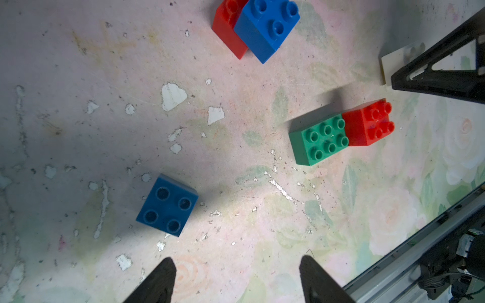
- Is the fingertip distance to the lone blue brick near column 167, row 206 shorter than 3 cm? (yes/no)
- No.
